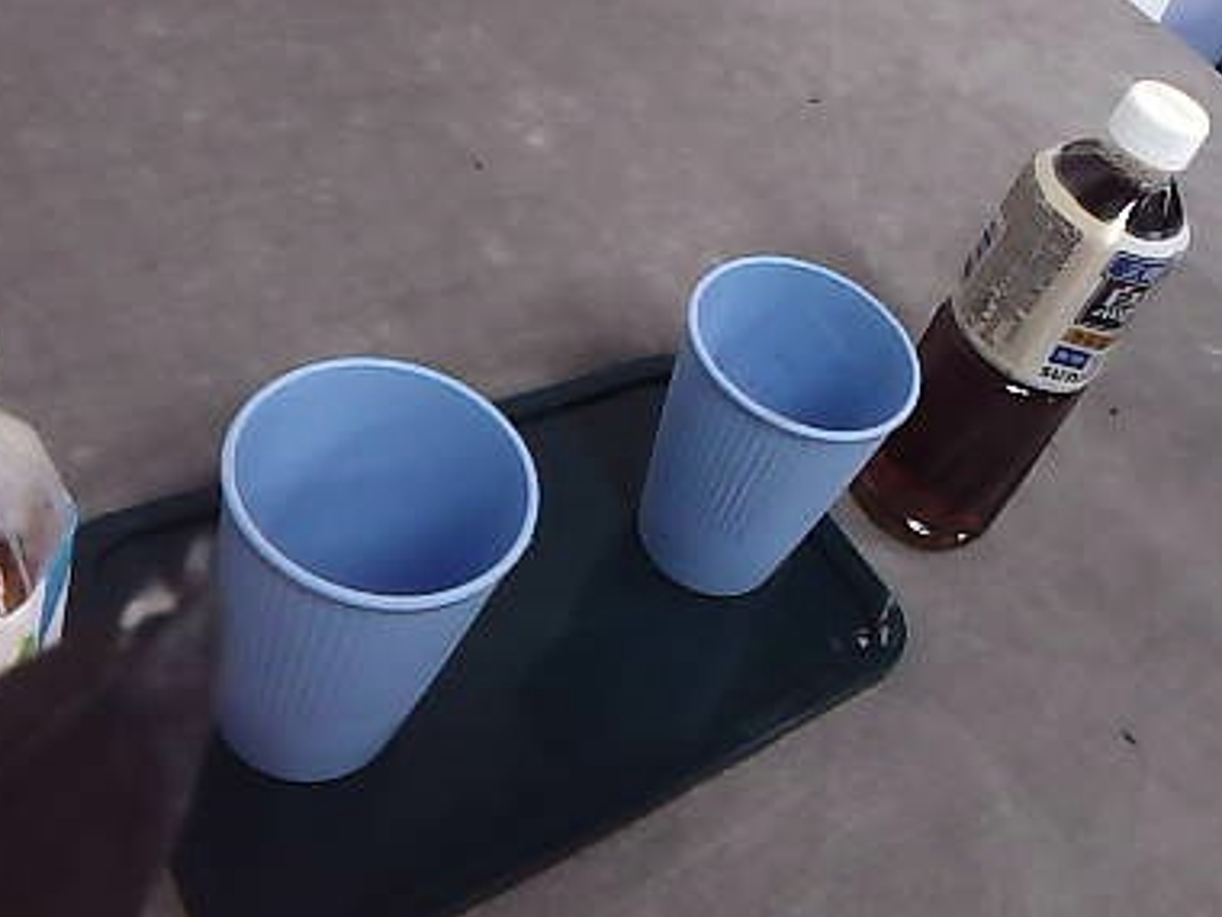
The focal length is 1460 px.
Prompt: Does a 100 millimetres opening suffice to grasp the bottle at x=1085, y=236 across its width?
Response: Yes.

Prompt: Find the distance between the dark tray and the camera. Give it in millimetres. Leave out the unit.
Response: 496

Prompt: How far does the camera sit from the blue cup at x=377, y=484, in millimetres? Leave out the unit.
Response: 435

